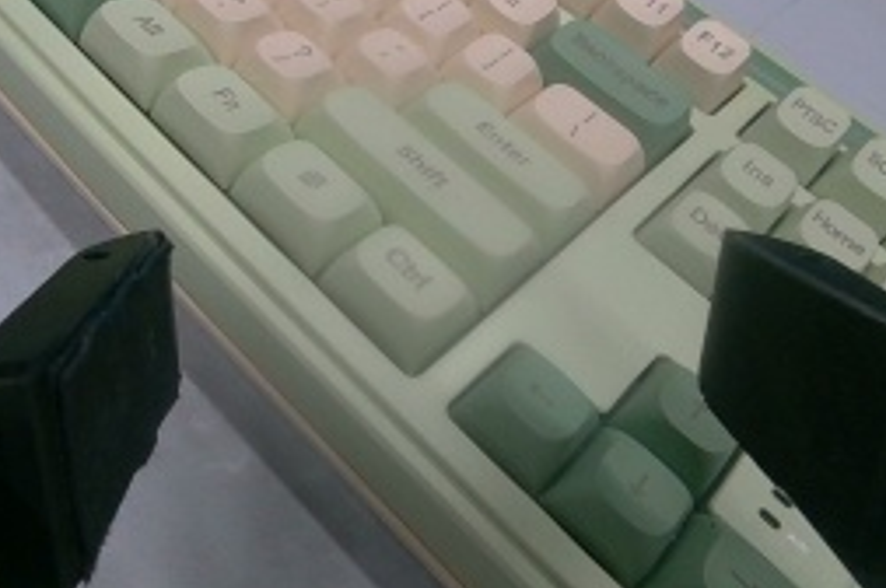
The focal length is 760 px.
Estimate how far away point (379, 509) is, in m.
0.123
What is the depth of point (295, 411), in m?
0.128
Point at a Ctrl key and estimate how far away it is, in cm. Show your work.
Pixel: (404, 299)
Endpoints: (354, 249), (446, 340)
Span in the image = sqrt((446 - 354)^2 + (340 - 249)^2) = 129 px
Real span: about 2.1 cm
Depth = focal length * real span / span in the image = 760 * 2.1 / 129 = 12.4 cm
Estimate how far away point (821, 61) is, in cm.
26.8
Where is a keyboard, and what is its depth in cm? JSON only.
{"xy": [341, 68], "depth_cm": 15.6}
